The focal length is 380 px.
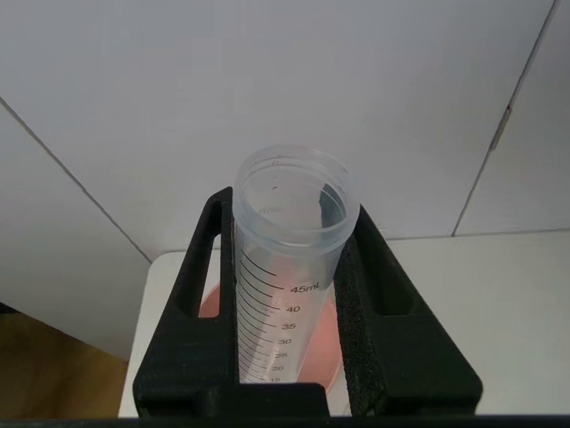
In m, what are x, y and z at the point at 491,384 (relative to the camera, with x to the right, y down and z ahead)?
(0.201, 0.168, 0.395)

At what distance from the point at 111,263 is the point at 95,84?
0.343 m

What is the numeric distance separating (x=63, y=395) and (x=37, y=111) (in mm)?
1211

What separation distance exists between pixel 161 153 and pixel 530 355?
0.414m

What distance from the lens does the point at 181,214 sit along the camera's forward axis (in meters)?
0.436

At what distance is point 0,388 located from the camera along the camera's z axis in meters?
1.212

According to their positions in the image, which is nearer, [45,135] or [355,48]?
[355,48]

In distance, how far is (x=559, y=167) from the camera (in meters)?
0.372

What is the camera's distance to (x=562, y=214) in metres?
0.439

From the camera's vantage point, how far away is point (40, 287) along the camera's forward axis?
645 millimetres

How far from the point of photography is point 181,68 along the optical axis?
0.270 meters

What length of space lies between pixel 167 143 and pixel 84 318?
2.126 ft

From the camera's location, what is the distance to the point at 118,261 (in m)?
0.543

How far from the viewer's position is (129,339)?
36.85 inches

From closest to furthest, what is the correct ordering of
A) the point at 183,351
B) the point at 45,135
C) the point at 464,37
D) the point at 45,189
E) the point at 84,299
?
the point at 183,351
the point at 464,37
the point at 45,135
the point at 45,189
the point at 84,299

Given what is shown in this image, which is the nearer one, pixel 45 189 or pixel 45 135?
pixel 45 135

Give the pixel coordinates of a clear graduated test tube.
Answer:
(282, 279)

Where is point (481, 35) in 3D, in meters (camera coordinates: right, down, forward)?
(0.126, -0.115, 0.258)
